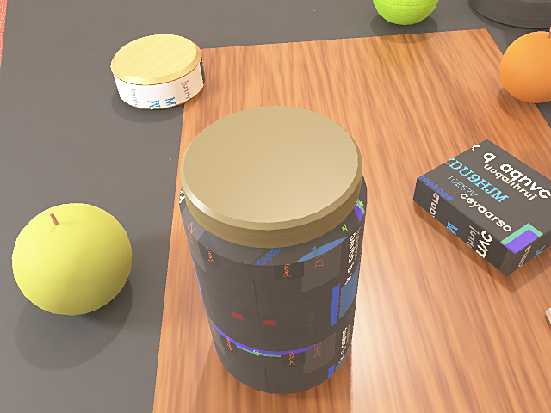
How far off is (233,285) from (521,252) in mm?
206

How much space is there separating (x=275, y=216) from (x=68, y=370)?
197mm

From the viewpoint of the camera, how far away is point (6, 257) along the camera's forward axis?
0.39m

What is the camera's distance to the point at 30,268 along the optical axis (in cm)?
31.2

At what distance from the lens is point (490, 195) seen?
1.234 ft

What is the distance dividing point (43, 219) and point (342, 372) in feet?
0.66

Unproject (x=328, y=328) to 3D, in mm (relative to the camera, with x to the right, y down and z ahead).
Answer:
(26, 60, 268)

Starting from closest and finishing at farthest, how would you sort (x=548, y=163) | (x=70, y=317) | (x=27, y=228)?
(x=27, y=228) → (x=70, y=317) → (x=548, y=163)

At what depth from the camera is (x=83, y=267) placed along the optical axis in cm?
31.4

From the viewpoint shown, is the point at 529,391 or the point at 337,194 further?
the point at 529,391

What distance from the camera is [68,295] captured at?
12.42 inches

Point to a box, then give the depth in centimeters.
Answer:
(491, 204), 37.1 centimeters

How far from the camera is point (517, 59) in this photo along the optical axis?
0.46 m

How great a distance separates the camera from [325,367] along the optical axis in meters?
0.30

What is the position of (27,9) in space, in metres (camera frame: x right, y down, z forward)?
(-0.305, -0.242, 0.663)

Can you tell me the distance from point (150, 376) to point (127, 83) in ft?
0.90

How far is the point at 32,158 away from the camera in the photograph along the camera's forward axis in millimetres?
466

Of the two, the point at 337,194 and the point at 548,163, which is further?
the point at 548,163
